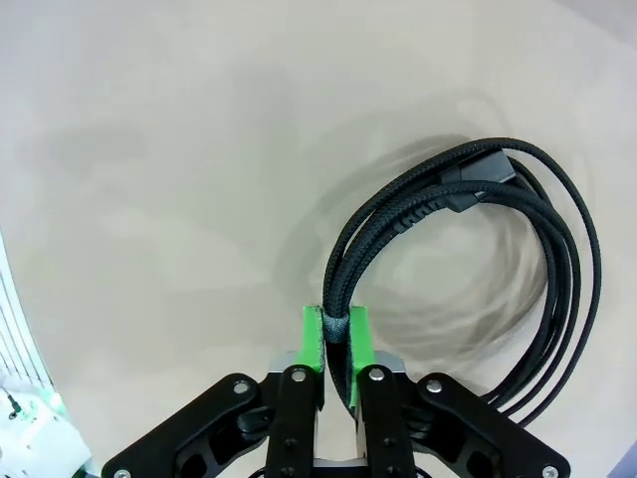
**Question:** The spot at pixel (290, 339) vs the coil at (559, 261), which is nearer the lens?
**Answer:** the coil at (559, 261)

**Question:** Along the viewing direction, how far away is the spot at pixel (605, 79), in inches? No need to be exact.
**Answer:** ~5 inches

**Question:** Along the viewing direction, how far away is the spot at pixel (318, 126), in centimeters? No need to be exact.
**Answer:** ~14 centimeters

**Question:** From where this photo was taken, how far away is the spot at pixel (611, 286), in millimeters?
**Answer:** ~168 millimeters

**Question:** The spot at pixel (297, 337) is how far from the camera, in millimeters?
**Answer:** ~183 millimeters

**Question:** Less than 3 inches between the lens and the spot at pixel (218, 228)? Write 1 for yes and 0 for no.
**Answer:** 0

